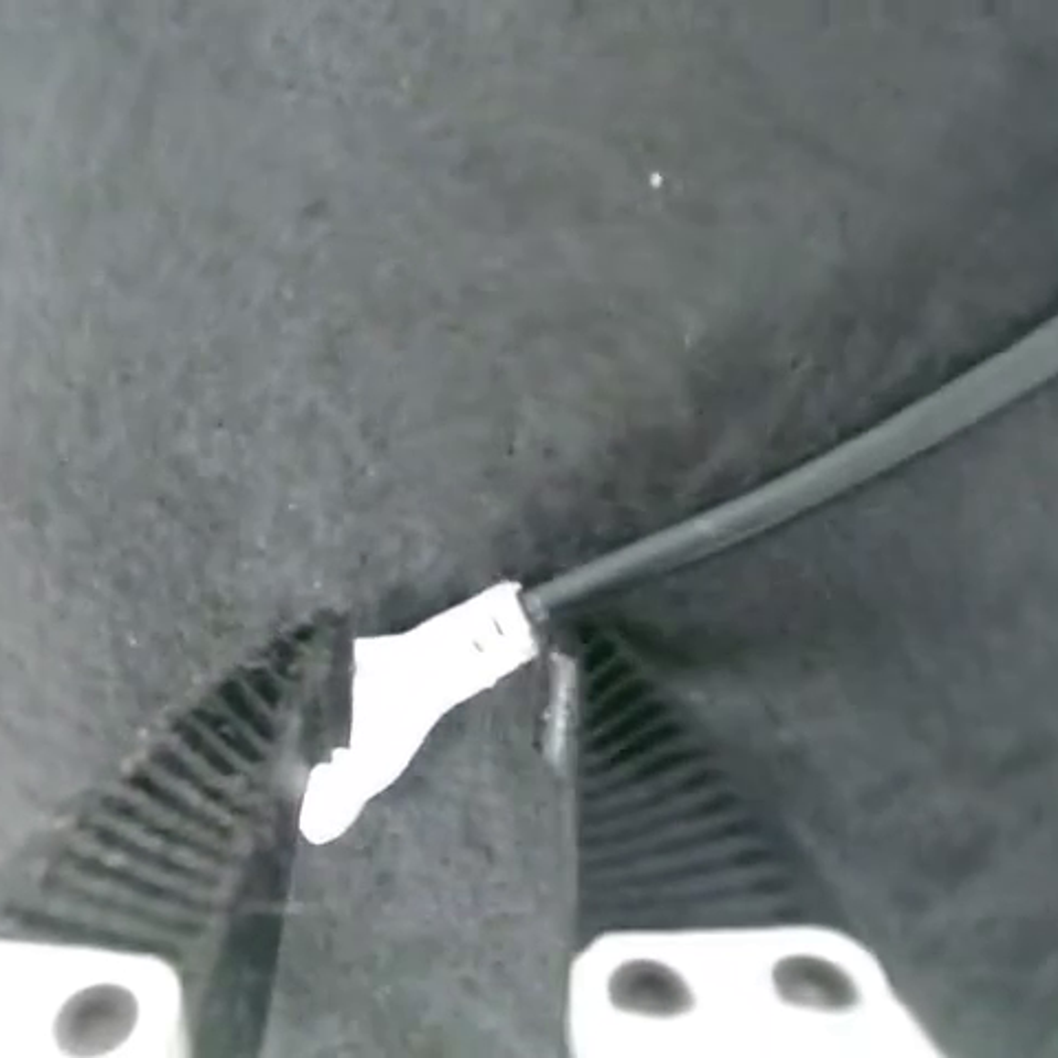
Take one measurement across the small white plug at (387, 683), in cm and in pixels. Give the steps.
Physical size ≈ 1.3 cm
Endpoints: (352, 646), (430, 730)
Apparent size = √((430 - 352)² + (730 - 646)²) = 115 px
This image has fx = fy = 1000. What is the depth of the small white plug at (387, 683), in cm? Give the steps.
Depth = focal length · physical size / apparent size = 1000 · 1.3 / 115 = 11.3 cm
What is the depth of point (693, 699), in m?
0.105
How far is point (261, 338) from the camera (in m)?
0.109
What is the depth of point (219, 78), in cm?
10.1
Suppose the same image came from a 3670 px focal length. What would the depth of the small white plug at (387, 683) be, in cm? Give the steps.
Depth = focal length · physical size / apparent size = 3670 · 1.3 / 115 = 41.5 cm
